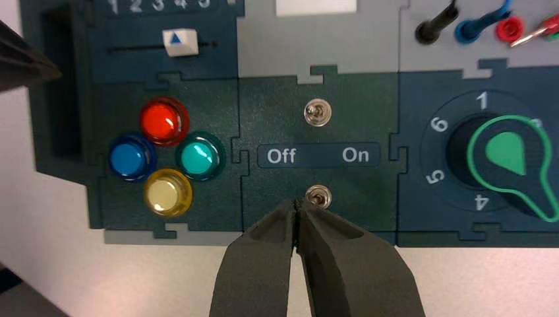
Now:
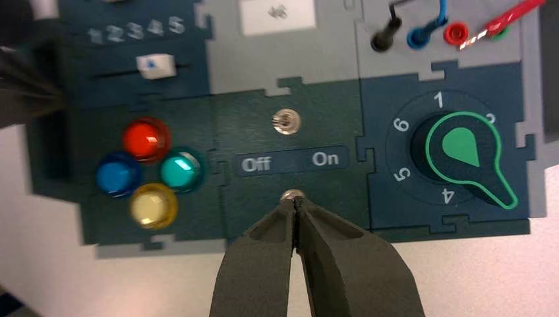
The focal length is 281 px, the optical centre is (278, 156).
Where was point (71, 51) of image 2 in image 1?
[86, 19]
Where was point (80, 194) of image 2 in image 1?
[89, 175]
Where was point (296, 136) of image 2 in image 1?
[326, 128]
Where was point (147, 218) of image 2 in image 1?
[161, 205]
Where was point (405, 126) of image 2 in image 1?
[443, 126]
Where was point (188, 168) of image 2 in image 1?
[208, 155]
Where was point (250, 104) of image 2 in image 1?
[279, 90]
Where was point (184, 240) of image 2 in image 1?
[199, 230]
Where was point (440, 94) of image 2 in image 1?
[484, 94]
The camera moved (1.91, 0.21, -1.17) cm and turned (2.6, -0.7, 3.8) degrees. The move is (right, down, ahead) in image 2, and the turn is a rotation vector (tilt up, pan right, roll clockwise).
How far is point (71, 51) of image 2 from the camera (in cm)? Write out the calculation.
Match in image 1: (86, 19)
Lens distortion: small
Corrected for the turn = (86, 19) rotated by (-2.6, 0.7, -3.8) degrees = (87, 48)
Disparity in x = 87 - 71 = 16 px
Pixels from centre = 87 - 278 = -191 px
Depth = (focal length * move right - pixels from centre * move ahead) / disparity = (281 * 1.91 - (-191) * (-1.17)) / 16 = (536.71 - 223.47) / 16 = 313.24 / 16 = 19.6 cm
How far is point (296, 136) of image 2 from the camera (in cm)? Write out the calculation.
Match in image 1: (326, 128)
Lens distortion: small
Corrected for the turn = (326, 128) rotated by (-2.6, 0.7, -3.8) degrees = (328, 138)
Disparity in x = 328 - 296 = 32 px
Pixels from centre = 328 - 278 = 50 px
Depth = (focal length * move right - pixels from centre * move ahead) / disparity = (281 * 1.91 - 50 * (-1.17)) / 32 = (536.71 - (-58.5)) / 32 = 595.21 / 32 = 18.6 cm
